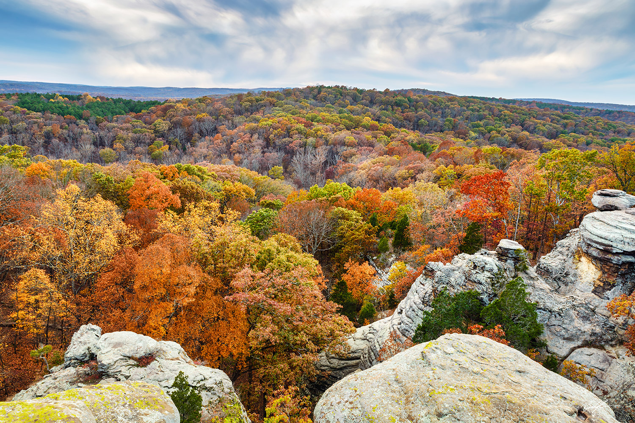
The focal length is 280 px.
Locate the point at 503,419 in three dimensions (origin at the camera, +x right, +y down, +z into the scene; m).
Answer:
(5.16, 5.76, 7.86)

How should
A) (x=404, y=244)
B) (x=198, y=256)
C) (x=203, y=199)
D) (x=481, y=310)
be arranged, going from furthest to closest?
(x=203, y=199)
(x=404, y=244)
(x=198, y=256)
(x=481, y=310)

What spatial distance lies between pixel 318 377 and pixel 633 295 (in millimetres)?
18984

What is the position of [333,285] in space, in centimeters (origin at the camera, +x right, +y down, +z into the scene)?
(187, 853, 3259)

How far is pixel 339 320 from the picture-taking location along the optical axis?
18969 mm

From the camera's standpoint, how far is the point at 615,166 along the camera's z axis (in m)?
27.5

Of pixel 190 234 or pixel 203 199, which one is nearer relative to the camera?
pixel 190 234

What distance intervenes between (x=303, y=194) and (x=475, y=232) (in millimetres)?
30900

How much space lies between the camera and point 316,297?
2036 centimetres

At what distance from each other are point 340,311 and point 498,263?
1447cm

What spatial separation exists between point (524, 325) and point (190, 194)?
134 feet

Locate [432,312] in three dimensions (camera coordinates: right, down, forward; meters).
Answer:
(6.77, 6.00, 16.78)

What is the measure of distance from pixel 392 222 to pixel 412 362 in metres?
31.6

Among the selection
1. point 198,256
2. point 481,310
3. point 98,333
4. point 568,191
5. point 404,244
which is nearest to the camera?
point 98,333

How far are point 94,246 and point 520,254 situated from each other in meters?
32.0

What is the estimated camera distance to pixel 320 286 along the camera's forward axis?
2864cm

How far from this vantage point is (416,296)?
1925 cm

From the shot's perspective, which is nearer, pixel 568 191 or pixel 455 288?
pixel 455 288

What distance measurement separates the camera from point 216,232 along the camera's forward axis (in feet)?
74.1

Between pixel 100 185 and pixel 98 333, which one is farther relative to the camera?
pixel 100 185

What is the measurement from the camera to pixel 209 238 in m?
23.8

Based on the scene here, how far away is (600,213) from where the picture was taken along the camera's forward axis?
57.0ft

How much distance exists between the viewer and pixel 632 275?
1565 cm
